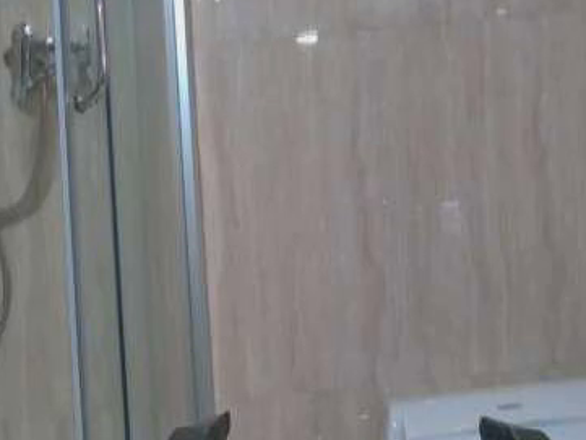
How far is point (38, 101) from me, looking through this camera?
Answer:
I'd estimate 95.3 centimeters.
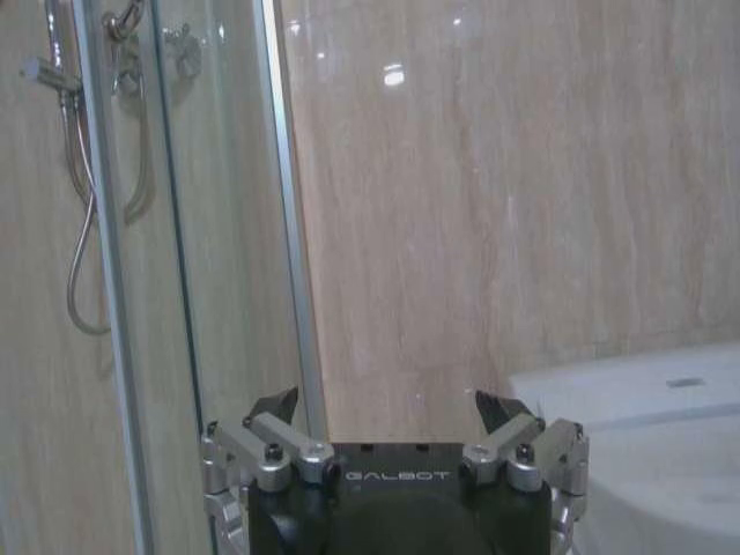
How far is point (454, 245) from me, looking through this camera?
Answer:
I'd estimate 66.2 centimeters.
